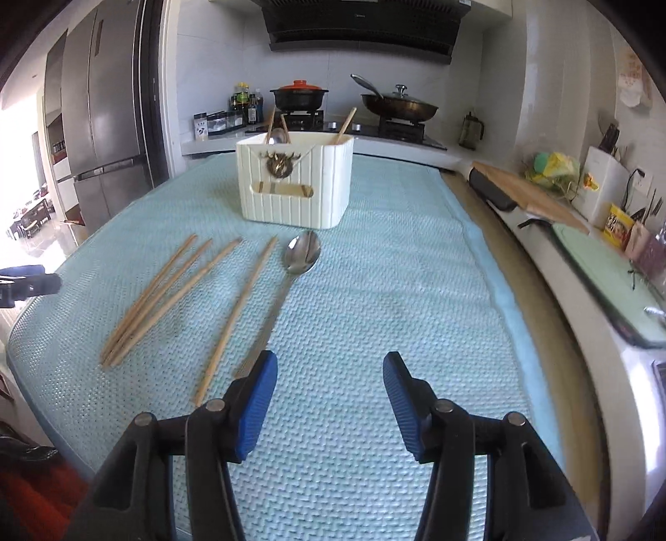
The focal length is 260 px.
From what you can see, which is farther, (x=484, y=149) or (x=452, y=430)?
(x=484, y=149)

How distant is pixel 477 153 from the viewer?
87.0 cm

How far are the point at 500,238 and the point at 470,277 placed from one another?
188 millimetres

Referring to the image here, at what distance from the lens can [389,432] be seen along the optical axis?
16.0 cm

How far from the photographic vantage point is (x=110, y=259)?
0.998ft

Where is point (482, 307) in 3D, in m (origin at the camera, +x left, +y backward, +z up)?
(-0.179, -0.260, -0.023)

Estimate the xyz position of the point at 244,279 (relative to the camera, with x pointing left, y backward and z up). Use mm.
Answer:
(95, -281, 10)

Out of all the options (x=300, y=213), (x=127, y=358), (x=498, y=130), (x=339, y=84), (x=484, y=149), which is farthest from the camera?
(x=339, y=84)

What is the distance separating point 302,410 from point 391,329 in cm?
11.2

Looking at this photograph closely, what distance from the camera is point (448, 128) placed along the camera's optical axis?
3.378ft

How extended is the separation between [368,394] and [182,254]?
0.298 metres

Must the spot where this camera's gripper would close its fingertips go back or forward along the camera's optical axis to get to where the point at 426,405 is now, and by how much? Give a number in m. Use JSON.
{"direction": "back", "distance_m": 0.054}

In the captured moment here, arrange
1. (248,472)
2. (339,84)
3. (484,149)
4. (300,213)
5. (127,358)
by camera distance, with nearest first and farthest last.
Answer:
(248,472) < (127,358) < (300,213) < (484,149) < (339,84)

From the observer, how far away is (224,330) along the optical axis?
224mm

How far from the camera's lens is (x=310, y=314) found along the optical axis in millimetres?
245

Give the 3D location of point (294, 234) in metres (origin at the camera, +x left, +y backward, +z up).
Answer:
(0.049, -0.355, 0.076)

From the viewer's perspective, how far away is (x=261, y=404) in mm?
89

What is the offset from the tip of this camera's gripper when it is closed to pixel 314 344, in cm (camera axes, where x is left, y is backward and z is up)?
(1.4, -9.0, -1.3)

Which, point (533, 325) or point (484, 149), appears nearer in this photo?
point (533, 325)

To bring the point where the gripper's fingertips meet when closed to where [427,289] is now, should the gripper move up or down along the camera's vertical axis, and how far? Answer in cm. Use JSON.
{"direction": "up", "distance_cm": 3.4}

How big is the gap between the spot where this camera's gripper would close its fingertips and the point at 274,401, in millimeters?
80

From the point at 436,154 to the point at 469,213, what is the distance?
0.337 metres

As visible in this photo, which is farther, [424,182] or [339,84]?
[339,84]

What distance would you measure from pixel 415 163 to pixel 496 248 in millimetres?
475

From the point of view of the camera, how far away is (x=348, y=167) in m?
0.362

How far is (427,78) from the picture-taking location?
2.884 feet

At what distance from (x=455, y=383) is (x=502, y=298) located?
15.5cm
